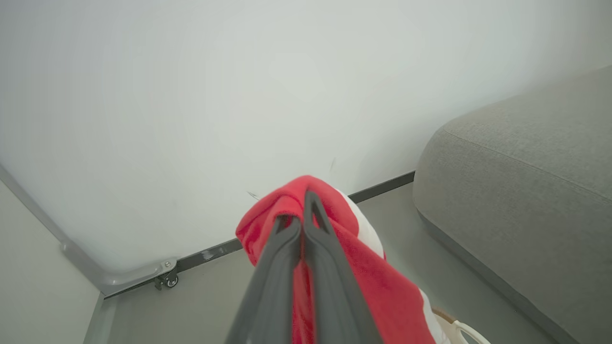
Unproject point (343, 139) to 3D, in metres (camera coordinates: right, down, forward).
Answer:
(0.119, -0.136, 0.730)

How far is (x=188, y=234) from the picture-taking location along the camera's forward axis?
27.86 inches

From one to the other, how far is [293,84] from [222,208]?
1.360 feet

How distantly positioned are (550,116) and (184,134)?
77.8cm

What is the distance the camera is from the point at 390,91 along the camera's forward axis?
27.45 inches

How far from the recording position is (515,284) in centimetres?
41.4

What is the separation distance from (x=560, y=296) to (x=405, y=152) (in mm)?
579

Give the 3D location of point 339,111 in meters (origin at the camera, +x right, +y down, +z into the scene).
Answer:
(0.100, -0.208, 0.680)

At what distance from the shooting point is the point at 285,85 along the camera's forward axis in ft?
1.958

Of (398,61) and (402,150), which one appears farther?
(402,150)

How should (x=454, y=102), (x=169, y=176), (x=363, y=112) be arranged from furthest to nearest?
(x=454, y=102) → (x=363, y=112) → (x=169, y=176)

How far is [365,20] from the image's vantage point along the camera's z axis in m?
0.576

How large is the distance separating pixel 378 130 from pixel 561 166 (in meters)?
0.471

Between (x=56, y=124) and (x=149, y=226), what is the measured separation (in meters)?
0.324

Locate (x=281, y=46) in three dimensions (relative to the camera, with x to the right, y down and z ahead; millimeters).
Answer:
(-57, -326, 550)

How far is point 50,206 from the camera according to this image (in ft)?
1.793

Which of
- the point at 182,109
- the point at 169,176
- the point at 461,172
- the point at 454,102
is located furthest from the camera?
the point at 454,102

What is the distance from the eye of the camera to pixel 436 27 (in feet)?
2.104

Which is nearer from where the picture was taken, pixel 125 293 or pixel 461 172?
pixel 461 172

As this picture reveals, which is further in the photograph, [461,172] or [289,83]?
[289,83]

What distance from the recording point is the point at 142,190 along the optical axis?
60.5 cm

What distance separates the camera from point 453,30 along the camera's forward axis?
2.161ft

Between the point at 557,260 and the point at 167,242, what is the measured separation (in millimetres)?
887
